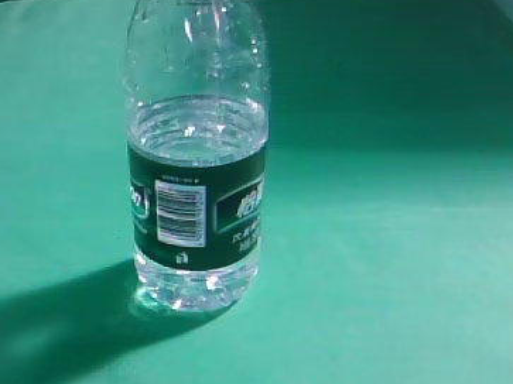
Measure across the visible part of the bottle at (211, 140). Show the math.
Real size ≈ 5.6 cm
Endpoints: (129, 140), (266, 140)
Apparent size = 266 - 129 = 137 px
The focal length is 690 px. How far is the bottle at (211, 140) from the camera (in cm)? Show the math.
Depth = focal length * real size / apparent size = 690 * 5.6 / 137 = 28.2 cm
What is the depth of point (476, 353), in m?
0.310
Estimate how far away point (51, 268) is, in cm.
36.5
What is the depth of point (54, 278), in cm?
35.7
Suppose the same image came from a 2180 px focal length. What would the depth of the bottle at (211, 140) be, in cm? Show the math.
Depth = focal length * real size / apparent size = 2180 * 5.6 / 137 = 89.1 cm
